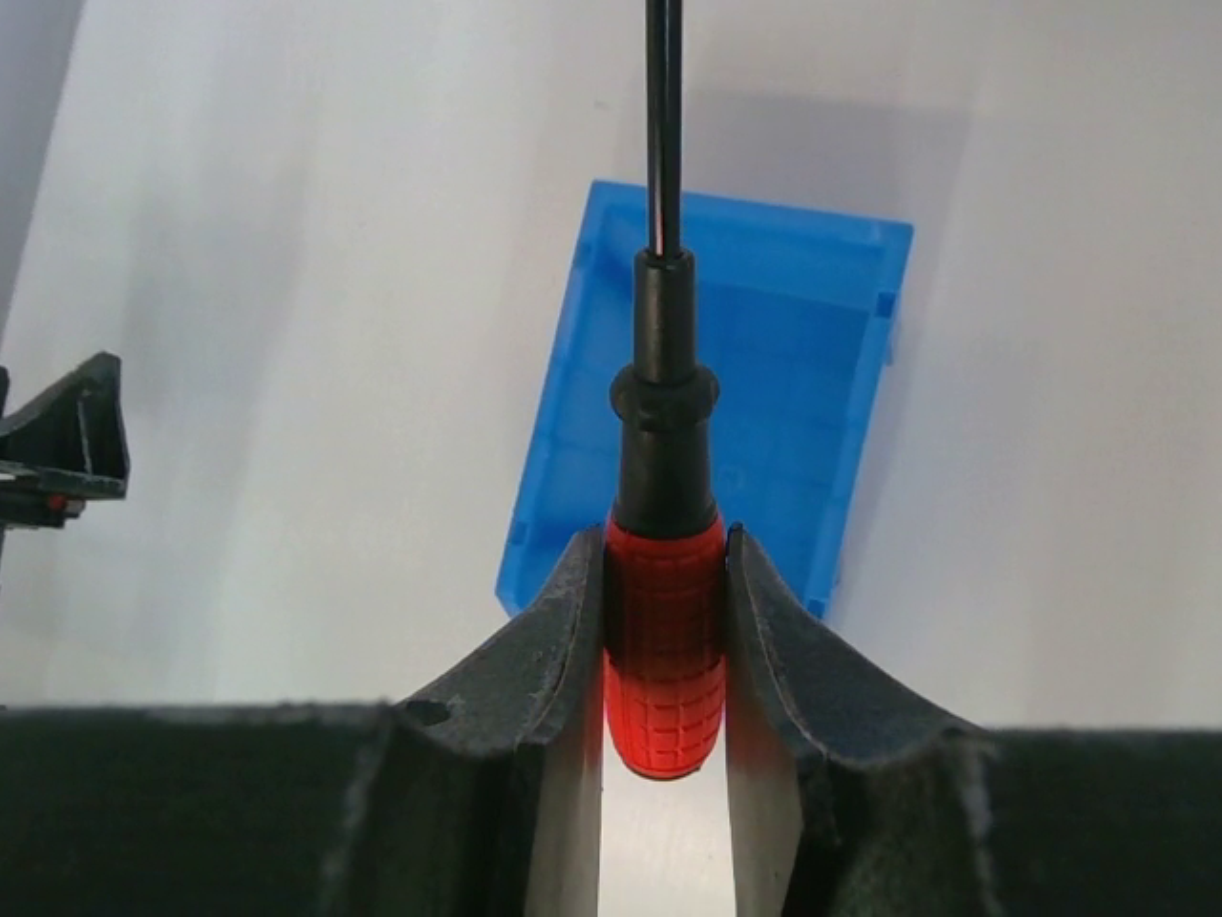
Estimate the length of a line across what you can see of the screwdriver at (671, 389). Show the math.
Real span ≈ 1.6 cm
Edges: (611, 389), (716, 389)
Apparent span = 716 - 611 = 105 px
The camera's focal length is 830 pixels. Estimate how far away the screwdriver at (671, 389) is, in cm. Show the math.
Depth = focal length * real span / apparent span = 830 * 1.6 / 105 = 12.6 cm
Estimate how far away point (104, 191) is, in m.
0.61
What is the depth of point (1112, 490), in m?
0.43
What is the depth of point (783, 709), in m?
0.07
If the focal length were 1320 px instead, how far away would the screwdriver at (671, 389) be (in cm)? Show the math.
Depth = focal length * real span / apparent span = 1320 * 1.6 / 105 = 20.1 cm
